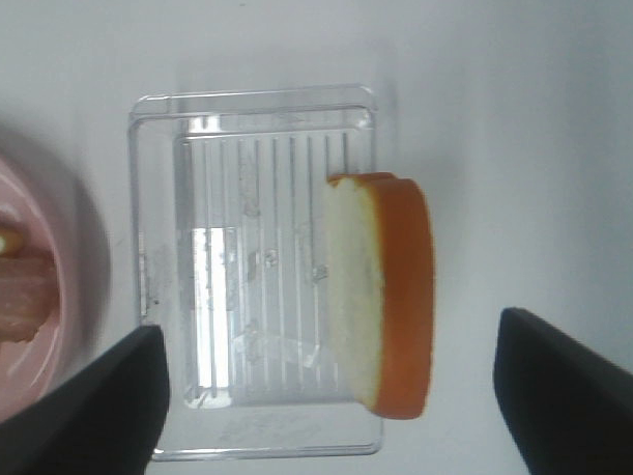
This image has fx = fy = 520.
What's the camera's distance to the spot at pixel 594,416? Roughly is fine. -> About 8 centimetres.
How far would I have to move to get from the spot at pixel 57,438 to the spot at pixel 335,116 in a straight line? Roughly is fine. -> About 27 centimetres.
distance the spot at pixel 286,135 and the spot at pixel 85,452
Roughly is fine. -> About 26 centimetres.
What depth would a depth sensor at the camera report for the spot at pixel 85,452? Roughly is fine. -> About 9 centimetres.
